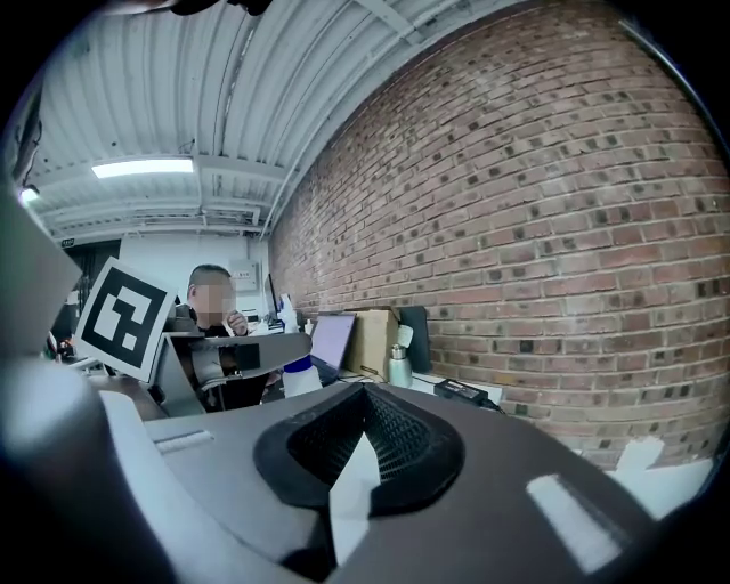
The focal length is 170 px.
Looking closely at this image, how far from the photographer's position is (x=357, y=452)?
0.253 meters

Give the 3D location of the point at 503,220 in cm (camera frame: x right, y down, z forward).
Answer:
(43.8, -22.9, 43.9)

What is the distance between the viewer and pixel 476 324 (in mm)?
530

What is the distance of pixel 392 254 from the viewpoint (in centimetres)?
79.7

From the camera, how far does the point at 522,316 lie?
0.416m

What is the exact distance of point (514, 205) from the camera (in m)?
0.407

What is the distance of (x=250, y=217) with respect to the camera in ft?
8.360

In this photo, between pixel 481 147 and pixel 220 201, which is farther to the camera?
pixel 220 201

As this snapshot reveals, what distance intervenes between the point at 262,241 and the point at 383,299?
3167 mm

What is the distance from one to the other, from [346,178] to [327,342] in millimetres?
1041

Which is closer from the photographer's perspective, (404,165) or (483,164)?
(483,164)

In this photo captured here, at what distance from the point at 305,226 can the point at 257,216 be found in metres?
1.516

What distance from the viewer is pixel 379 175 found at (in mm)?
819

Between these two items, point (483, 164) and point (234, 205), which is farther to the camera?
point (234, 205)

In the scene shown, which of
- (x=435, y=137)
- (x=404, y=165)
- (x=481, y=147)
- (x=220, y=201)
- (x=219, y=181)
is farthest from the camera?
(x=220, y=201)

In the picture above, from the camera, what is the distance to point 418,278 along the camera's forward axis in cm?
70.3

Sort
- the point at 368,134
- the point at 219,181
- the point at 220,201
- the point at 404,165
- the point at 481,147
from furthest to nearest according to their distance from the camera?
1. the point at 220,201
2. the point at 219,181
3. the point at 368,134
4. the point at 404,165
5. the point at 481,147

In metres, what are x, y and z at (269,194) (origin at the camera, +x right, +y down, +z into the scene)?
(-1.422, -1.452, 2.150)

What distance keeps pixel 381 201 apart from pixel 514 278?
27.35 inches

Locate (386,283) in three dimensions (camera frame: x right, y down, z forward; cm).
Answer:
(9.9, -4.5, 84.1)

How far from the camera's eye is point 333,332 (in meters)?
0.718

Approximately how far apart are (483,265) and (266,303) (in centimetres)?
331.6

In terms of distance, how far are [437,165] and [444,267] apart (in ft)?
1.395
